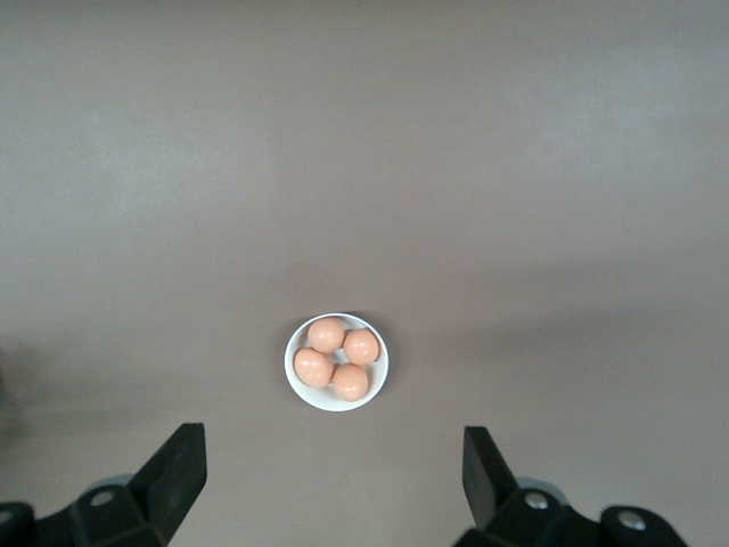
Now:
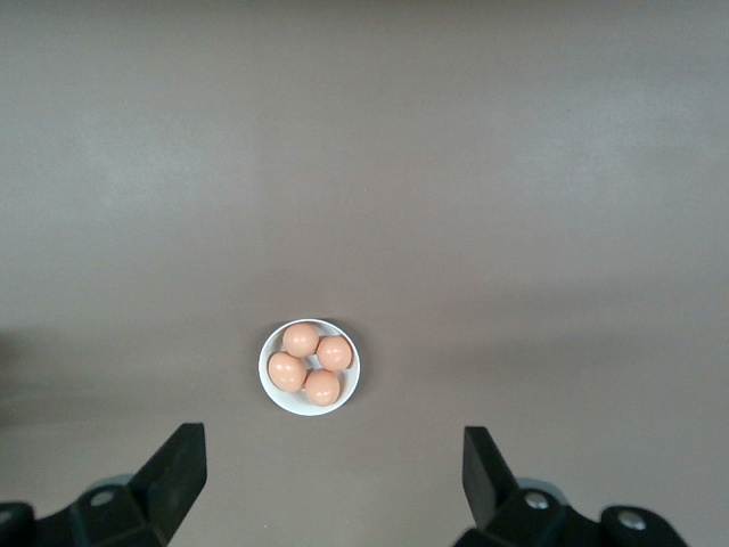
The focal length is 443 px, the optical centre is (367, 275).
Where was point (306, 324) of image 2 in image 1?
[331, 318]
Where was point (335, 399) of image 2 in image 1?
[364, 393]
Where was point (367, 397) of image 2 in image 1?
[396, 389]
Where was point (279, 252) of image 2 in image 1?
[299, 246]
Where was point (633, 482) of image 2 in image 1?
[674, 466]
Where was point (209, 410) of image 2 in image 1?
[234, 410]
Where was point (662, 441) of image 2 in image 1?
[703, 423]
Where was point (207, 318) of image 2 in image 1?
[229, 317]
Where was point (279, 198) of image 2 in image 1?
[297, 190]
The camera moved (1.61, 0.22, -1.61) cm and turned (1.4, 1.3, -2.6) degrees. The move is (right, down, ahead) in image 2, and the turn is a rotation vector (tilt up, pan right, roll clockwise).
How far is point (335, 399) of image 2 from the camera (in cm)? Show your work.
Same point in image 1: (364, 393)
Lens distortion: small
Without the rotation = (364, 393) rotated by (-1.4, -1.3, 2.6) degrees = (348, 404)
Shift in x = 348 - 335 = 13 px
Pixels from centre = 348 - 367 = -19 px
Depth = (focal length · move right - pixels from centre · move ahead) / shift = (443 · 1.61 - (-19) · (-1.61)) / 13 = (713.23 - 30.59) / 13 = 682.64 / 13 = 52.5 cm
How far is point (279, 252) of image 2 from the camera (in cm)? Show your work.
Same point in image 1: (299, 246)
Lens distortion: small
Without the rotation = (299, 246) rotated by (-1.4, -1.3, 2.6) degrees = (290, 253)
Shift in x = 290 - 279 = 11 px
Pixels from centre = 290 - 367 = -77 px
Depth = (focal length · move right - pixels from centre · move ahead) / shift = (443 · 1.61 - (-77) · (-1.61)) / 11 = (713.23 - 123.97) / 11 = 589.26 / 11 = 53.6 cm
